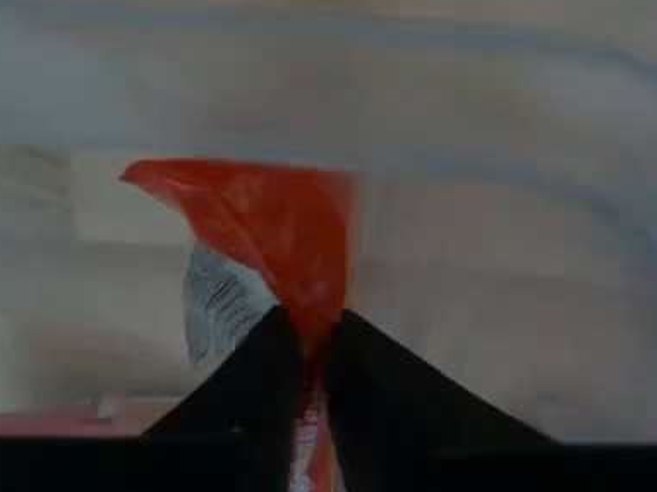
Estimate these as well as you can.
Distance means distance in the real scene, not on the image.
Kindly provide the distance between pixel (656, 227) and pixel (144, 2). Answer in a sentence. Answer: Measured point to point, pixel (656, 227) and pixel (144, 2) are 20.0 cm apart.
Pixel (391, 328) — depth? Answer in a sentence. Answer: The range from the camera to pixel (391, 328) is 23.8 cm.
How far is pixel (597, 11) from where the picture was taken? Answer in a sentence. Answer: Pixel (597, 11) appears at a camera distance of 18.3 cm.
